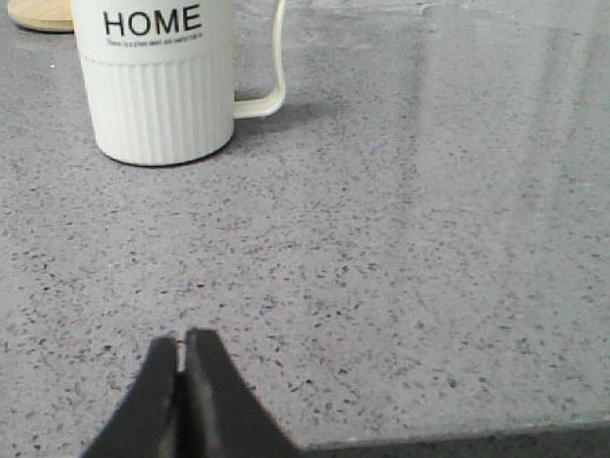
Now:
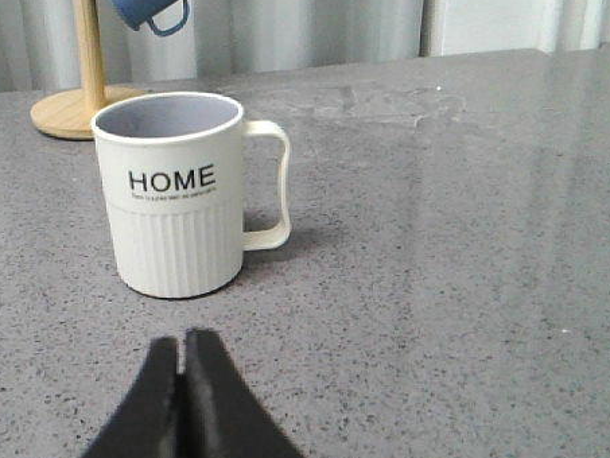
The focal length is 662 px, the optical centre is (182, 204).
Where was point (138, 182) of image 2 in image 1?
[114, 25]
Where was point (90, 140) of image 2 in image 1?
[70, 30]
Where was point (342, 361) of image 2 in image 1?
[341, 217]
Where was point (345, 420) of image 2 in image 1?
[344, 269]
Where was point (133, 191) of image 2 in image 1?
[109, 37]
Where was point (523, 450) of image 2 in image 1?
[545, 291]
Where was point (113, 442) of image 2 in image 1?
on the gripper
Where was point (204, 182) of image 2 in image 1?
[188, 25]
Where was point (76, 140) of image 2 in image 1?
[55, 33]
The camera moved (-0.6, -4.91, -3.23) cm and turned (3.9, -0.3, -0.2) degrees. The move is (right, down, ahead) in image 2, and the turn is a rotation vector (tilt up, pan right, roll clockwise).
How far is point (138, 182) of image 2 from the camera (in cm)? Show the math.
Same point in image 1: (114, 25)
Lens distortion: small
Without the rotation = (114, 25) rotated by (-3.9, 0.3, 0.2) degrees = (119, 72)
Disparity in y = 72 - 182 = -110 px
Pixels from centre = 72 - 204 = -132 px
Depth = (focal length * move down - pixels from centre * move ahead) / disparity = (662 * (-4.91) - (-132) * (-3.23)) / (-110) = (-3250.42 - 426.36) / (-110) = -3676.78 / (-110) = 33.4 cm
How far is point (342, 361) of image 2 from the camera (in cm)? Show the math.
Same point in image 1: (341, 217)
Lens distortion: small
Without the rotation = (341, 217) rotated by (-3.9, 0.3, 0.2) degrees = (345, 263)
Disparity in y = 263 - 361 = -98 px
Pixels from centre = 263 - 204 = 59 px
Depth = (focal length * move down - pixels from centre * move ahead) / disparity = (662 * (-4.91) - 59 * (-3.23)) / (-98) = (-3250.42 - (-190.57)) / (-98) = -3059.85 / (-98) = 31.2 cm
